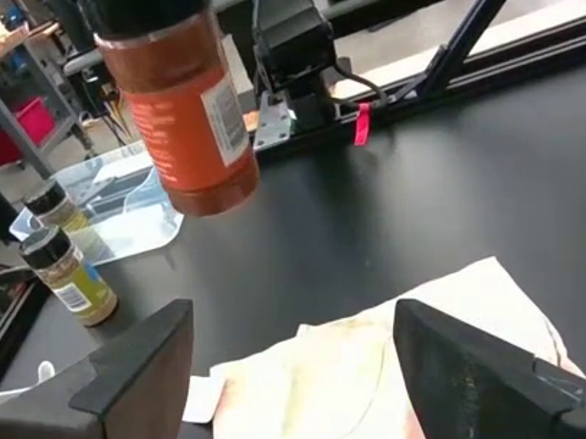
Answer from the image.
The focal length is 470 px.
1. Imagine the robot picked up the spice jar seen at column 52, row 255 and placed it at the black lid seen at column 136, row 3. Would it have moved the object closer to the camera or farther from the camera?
Closer.
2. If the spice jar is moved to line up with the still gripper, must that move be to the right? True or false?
True.
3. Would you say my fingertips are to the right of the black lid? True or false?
True.
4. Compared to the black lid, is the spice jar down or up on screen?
Down.
